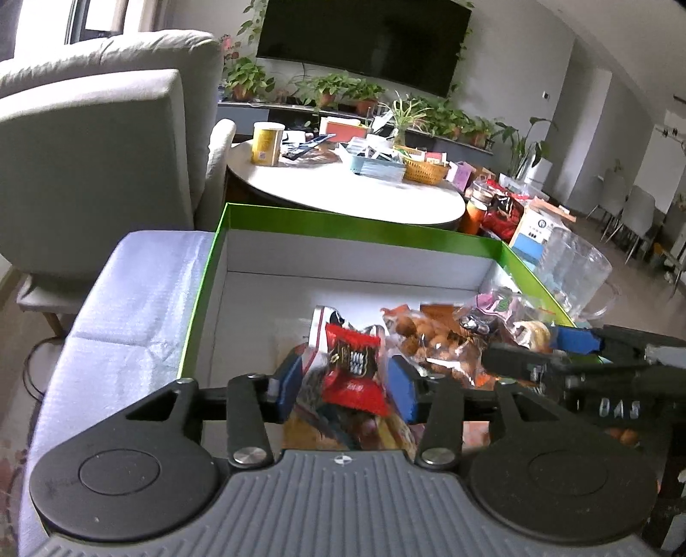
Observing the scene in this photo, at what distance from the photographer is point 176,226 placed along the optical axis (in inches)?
20.51

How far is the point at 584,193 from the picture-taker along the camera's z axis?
3378mm

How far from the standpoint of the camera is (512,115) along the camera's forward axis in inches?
100.48

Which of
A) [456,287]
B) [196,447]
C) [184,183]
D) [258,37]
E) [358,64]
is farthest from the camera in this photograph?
[358,64]

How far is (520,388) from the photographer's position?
0.288ft

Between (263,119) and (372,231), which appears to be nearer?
(372,231)

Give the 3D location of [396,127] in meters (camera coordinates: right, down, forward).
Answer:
(0.212, -0.631, 1.151)

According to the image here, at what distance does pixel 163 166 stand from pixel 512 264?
0.466 m

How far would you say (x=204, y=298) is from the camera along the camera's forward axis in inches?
6.63

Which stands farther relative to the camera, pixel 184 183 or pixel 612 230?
pixel 612 230

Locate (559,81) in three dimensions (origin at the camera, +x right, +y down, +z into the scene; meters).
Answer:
(2.372, -2.254, 2.357)

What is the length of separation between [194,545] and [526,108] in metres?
3.649

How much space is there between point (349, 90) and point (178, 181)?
2.118 m

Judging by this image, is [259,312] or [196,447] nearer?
[196,447]

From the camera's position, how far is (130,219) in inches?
18.34

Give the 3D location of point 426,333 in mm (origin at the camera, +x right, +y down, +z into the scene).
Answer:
(52, 29, 193)

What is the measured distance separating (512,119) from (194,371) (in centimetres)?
347.5

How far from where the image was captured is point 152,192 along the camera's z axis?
42.5 cm

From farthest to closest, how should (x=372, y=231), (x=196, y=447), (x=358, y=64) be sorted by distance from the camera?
(x=358, y=64) → (x=372, y=231) → (x=196, y=447)

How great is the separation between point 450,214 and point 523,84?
280.4cm

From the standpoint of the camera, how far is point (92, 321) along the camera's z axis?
0.197 meters

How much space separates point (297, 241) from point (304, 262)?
22 mm

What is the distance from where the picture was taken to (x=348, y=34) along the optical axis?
185.5 centimetres
